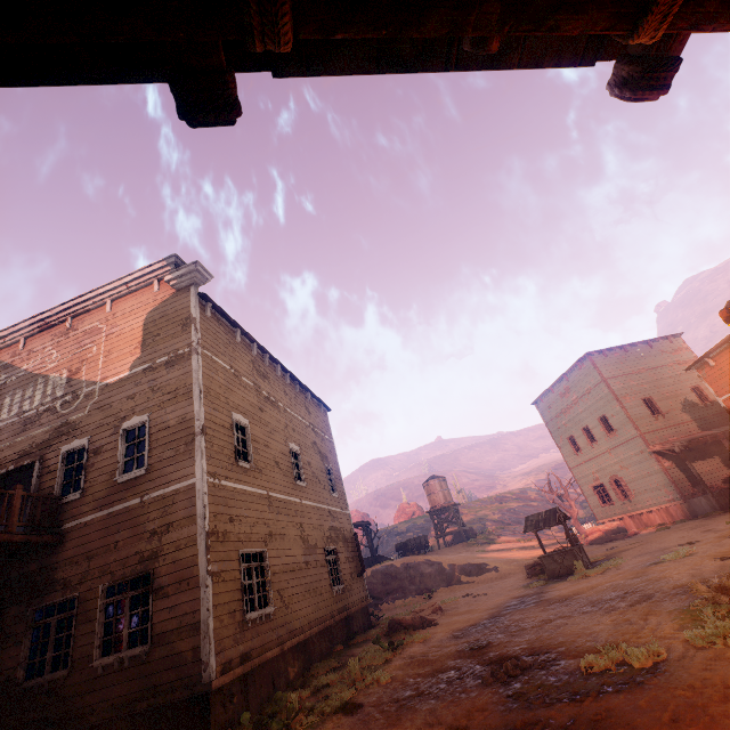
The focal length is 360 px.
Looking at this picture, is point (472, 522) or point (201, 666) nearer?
point (201, 666)

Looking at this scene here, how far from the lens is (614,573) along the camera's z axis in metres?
11.5

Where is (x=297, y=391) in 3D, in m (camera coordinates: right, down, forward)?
(-3.39, 1.34, 18.25)

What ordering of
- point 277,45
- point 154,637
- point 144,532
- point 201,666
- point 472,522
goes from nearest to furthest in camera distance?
point 277,45
point 201,666
point 154,637
point 144,532
point 472,522

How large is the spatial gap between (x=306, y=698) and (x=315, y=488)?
8022 mm

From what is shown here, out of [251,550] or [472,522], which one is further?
[472,522]

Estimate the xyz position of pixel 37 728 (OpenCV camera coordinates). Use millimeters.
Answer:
(-6759, 7488, 7523)

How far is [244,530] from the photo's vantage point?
9852mm

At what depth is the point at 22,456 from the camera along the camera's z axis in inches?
429

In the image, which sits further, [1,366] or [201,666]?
[1,366]

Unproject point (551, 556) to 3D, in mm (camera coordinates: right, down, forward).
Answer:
(7552, 7737, 14781)

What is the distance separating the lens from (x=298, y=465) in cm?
1527

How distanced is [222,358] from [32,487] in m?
6.11

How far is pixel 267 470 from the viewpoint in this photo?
486 inches

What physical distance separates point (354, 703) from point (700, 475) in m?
24.9

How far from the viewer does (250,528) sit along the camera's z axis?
10141 mm

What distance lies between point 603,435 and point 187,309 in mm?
27195

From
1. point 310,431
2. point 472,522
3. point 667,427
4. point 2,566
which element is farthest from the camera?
point 472,522

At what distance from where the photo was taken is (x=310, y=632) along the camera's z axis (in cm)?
1105

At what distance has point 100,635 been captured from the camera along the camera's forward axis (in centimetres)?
802

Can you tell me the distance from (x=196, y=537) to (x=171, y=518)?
2.97 ft

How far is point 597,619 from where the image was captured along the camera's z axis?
750 centimetres

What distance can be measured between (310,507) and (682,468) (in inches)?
878
